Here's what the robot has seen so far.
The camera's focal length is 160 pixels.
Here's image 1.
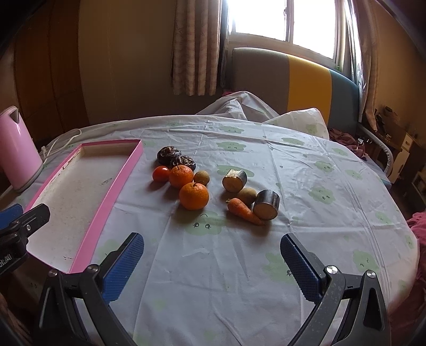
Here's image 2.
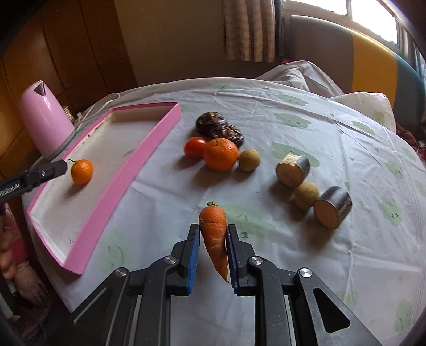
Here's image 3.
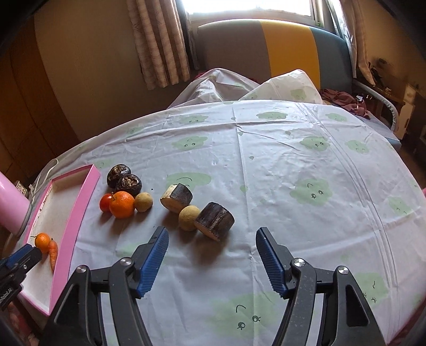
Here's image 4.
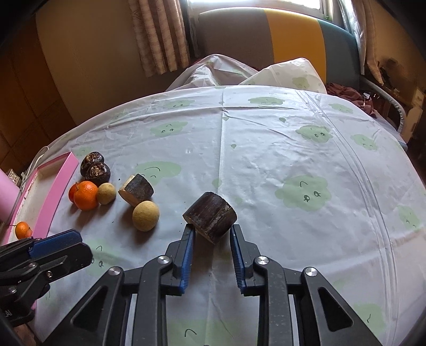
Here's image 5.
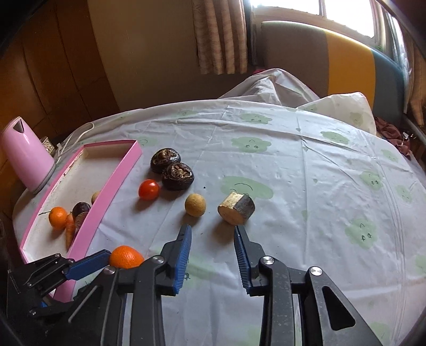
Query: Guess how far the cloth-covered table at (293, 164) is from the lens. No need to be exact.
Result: Around 0.23 metres.
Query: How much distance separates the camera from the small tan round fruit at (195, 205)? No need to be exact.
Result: Around 0.18 metres.
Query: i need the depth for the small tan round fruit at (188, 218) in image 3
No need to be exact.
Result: Around 0.17 metres.
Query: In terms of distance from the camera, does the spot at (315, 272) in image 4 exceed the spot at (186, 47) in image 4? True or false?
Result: False.
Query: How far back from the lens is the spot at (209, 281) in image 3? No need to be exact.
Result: Around 0.14 metres.
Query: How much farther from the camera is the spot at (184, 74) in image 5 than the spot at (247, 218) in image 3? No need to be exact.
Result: 0.85 metres.
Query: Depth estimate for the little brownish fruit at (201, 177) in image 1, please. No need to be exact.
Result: Around 0.26 metres.
